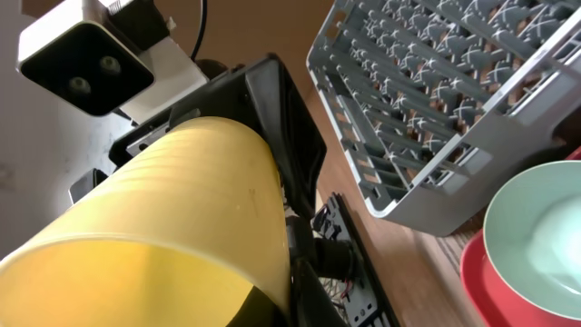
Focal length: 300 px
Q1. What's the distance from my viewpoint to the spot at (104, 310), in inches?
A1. It's roughly 3.6 in from the lens.

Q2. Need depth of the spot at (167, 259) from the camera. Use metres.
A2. Estimated at 0.107 m.

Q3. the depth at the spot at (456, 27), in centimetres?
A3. Maybe 41.3 cm.

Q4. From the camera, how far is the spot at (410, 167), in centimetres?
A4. Roughly 35.9 cm from the viewpoint.

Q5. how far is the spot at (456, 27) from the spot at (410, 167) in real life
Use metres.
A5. 0.222 m

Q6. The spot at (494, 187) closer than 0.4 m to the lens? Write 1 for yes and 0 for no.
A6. 1

